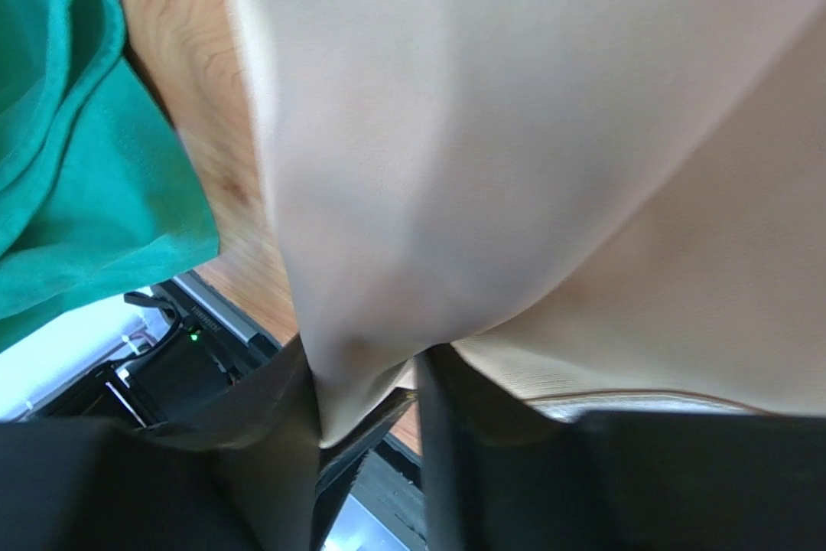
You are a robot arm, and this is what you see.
Moving straight along its axis, the tool tip reaches the level of the green cloth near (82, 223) after 62mm.
Measured against the claw, the green cloth lies left.
